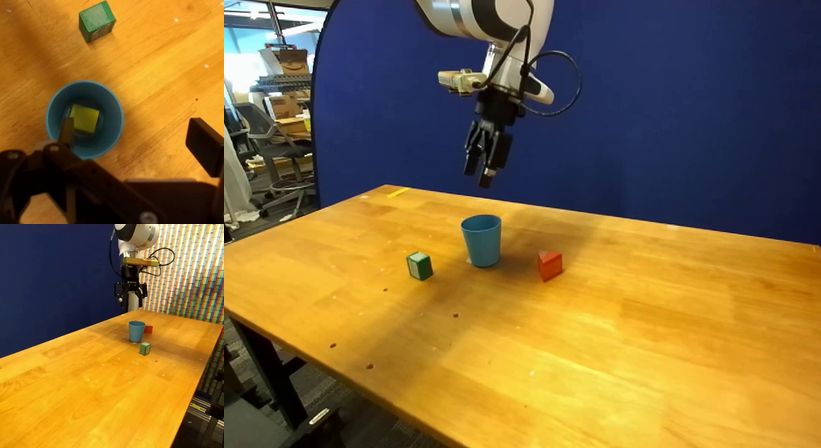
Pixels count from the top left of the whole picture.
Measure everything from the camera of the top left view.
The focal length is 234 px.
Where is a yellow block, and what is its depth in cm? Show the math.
Location: (85, 119)
Edge pixels: (79, 132), (86, 107)
Apparent size = sqrt((86 - 79)^2 + (132 - 107)^2) = 26 px
Real size ≈ 3.2 cm
Depth = focal length * real size / apparent size = 234 * 3.2 / 26 = 28.8 cm
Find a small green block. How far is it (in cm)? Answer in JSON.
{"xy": [96, 21], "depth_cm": 28.3}
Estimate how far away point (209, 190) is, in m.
0.091
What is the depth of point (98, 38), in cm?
32.3
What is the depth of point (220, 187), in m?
0.084
